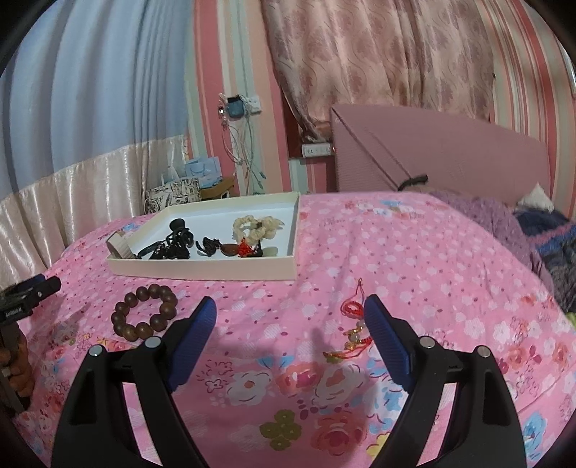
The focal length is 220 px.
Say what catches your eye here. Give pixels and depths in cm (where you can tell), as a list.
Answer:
- filled white tray [202,270]: 26.6 cm
- brown wooden bead bracelet [146,312]
- red corded charm [355,329]: 18.2 cm

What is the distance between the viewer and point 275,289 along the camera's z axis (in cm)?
24.8

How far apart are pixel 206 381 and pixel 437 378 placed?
16.8 cm

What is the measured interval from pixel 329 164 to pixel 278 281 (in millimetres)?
970

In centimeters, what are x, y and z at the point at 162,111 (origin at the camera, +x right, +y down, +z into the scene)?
(-62.7, -62.1, 83.8)

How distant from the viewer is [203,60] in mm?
851

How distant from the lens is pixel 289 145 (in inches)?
42.18

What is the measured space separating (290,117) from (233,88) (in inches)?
13.60

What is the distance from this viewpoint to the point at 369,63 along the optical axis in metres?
0.794

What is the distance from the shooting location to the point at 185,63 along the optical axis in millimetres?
849

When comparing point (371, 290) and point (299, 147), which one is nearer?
point (371, 290)

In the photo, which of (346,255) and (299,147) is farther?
(299,147)

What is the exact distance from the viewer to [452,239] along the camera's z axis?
0.281m

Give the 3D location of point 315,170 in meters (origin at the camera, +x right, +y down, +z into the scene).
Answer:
(0.138, -0.350, 1.123)

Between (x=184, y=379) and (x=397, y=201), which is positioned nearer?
(x=184, y=379)

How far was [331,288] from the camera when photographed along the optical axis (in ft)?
0.771

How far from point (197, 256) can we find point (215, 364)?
8.03 inches

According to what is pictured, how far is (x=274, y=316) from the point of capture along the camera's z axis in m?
0.210
